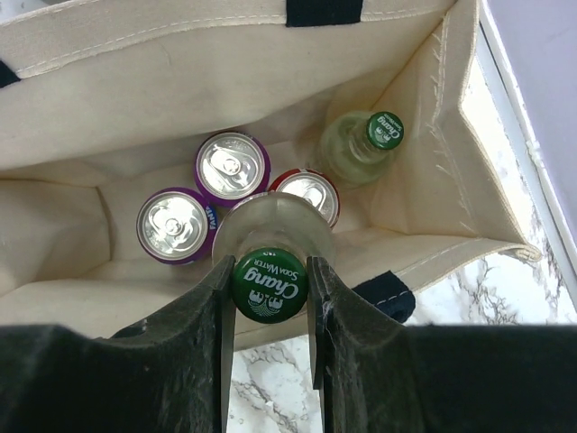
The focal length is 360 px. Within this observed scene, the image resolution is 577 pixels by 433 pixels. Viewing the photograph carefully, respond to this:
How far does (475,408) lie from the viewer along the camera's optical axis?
1.18 inches

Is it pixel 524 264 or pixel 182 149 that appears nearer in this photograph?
pixel 182 149

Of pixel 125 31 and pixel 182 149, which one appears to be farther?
pixel 182 149

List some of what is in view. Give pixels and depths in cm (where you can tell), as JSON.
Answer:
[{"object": "red can", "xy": [311, 190], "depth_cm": 28.9}, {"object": "clear Chang soda water bottle", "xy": [275, 222]}]

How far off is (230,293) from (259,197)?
0.243 ft

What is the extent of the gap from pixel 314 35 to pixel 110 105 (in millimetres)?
124

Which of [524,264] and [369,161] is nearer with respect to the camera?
[369,161]

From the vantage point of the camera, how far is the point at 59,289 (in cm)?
24.2

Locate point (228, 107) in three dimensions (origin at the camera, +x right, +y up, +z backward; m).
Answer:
(-0.042, 0.076, -0.244)

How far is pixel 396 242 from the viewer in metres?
0.28

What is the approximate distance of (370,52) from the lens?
0.689 feet

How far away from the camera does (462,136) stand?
18.4 cm

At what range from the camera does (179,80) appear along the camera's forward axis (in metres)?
0.21

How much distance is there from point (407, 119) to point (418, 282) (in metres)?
0.12

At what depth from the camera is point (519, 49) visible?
41.9cm

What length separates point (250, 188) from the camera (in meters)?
0.29

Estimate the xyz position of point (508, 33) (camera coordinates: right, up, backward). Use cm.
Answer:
(26.5, 22.3, -42.4)

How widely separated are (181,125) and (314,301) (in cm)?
19.4
